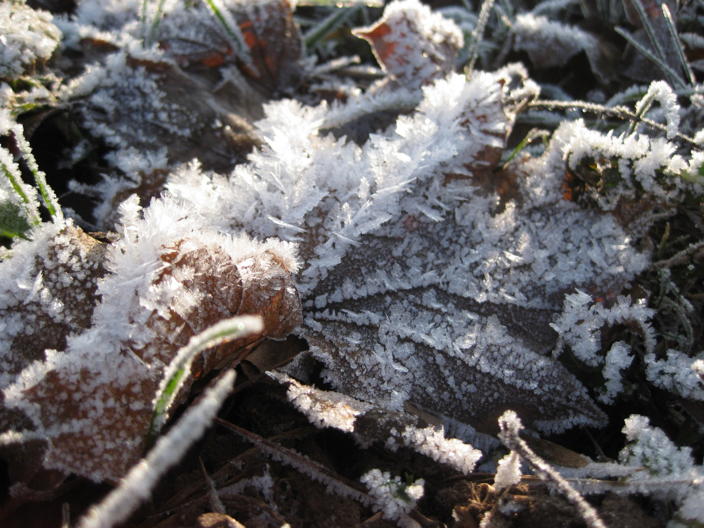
Depth-wise, of the frost-covered twig near 605,111 and the green plant stem near 187,358, the nearer is the green plant stem.
The green plant stem near 187,358 and the frost-covered twig near 605,111 are 4.0 inches apart.
